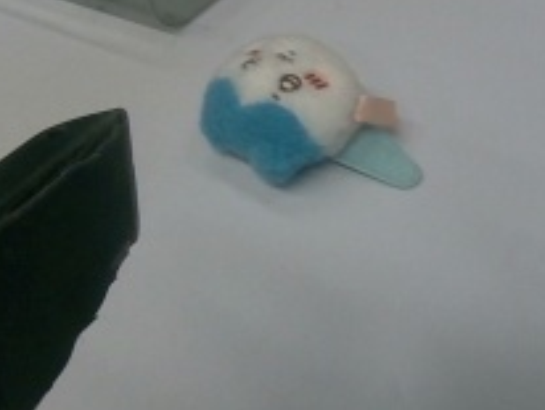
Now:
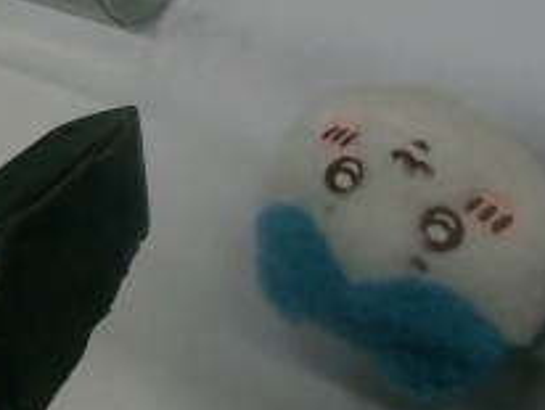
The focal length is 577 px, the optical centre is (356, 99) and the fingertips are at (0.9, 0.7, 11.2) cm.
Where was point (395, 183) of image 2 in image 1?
[273, 64]
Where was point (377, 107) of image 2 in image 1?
[277, 38]
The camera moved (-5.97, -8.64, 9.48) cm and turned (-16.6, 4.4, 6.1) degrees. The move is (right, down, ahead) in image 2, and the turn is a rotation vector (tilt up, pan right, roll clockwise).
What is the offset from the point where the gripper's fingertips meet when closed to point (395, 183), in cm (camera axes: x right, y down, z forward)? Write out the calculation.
Match in image 1: (273, 64)
Lens distortion: small
Without the rotation = (273, 64) rotated by (16.6, -4.4, -6.1) degrees = (208, -101)
Parallax in y = -101 − 183 = -284 px
Pixels from centre = -101 − 99 = -200 px
Depth = (focal length × move down − pixels from centre × move ahead) ÷ parallax = (577 × (-8.64) − (-200) × 9.48) ÷ (-284) = (-4985.28 − (-1896)) ÷ (-284) = -3089.28 ÷ (-284) = 10.9 cm
Right of the camera = (x − centre x) × depth ÷ focal length = (395 − 356) × 10.9 ÷ 577 = 0.7 cm
Down from the camera = (y − centre y) × depth ÷ focal length = (183 − 99) × 10.9 ÷ 577 = 1.6 cm
Offset = (right, down, depth) − fingertips = (0.7, 1.6, 10.9) − (0.9, 0.7, 11.2) = (-0.2, 0.9, -0.3) cm
Between the fingers? yes
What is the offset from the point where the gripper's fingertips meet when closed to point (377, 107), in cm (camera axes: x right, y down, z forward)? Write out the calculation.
Match in image 1: (277, 38)
Lens distortion: small
Without the rotation = (277, 38) rotated by (16.6, -4.4, -6.1) degrees = (207, -131)
Parallax in y = -131 − 107 = -238 px
Pixels from centre = -131 − 99 = -230 px
Depth = (focal length × move down − pixels from centre × move ahead) ÷ parallax = (577 × (-8.64) − (-230) × 9.48) ÷ (-238) = (-4985.28 − (-2180.4)) ÷ (-238) = -2804.88 ÷ (-238) = 11.8 cm
Right of the camera = (x − centre x) × depth ÷ focal length = (377 − 356) × 11.8 ÷ 577 = 0.4 cm
Down from the camera = (y − centre y) × depth ÷ focal length = (107 − 99) × 11.8 ÷ 577 = 0.2 cm
Offset = (right, down, depth) − fingertips = (0.4, 0.2, 11.8) − (0.9, 0.7, 11.2) = (-0.5, -0.5, 0.6) cm
Between the fingers? maybe
